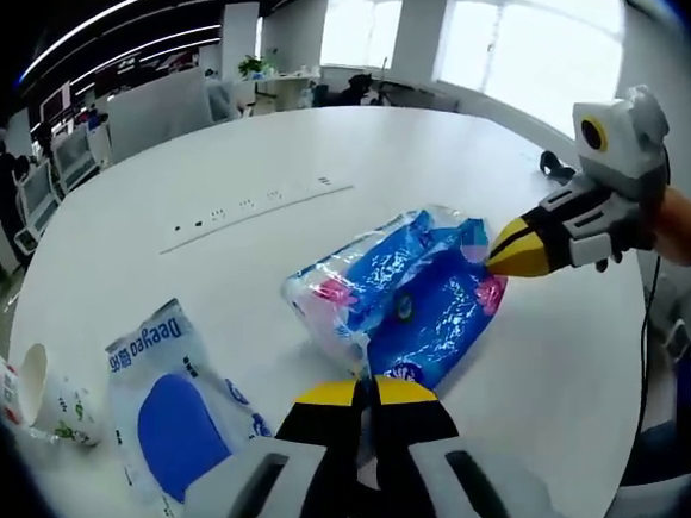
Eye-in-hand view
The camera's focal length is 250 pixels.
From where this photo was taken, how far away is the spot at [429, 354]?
roughly 12.9 cm

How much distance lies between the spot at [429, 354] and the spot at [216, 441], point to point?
roughly 15.2 cm

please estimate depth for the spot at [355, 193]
roughly 36.1 cm

